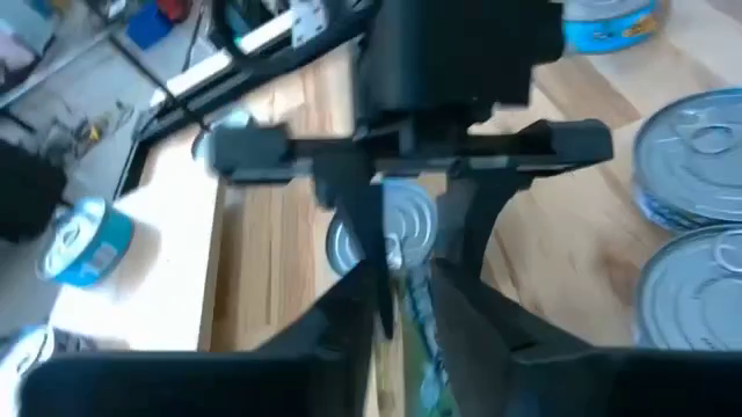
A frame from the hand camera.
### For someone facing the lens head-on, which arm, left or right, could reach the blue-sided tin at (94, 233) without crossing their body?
right

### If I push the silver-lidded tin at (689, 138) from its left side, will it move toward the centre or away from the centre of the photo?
away from the centre

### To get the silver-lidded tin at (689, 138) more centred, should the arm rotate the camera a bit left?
no

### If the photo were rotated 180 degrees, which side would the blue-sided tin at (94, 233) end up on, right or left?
right

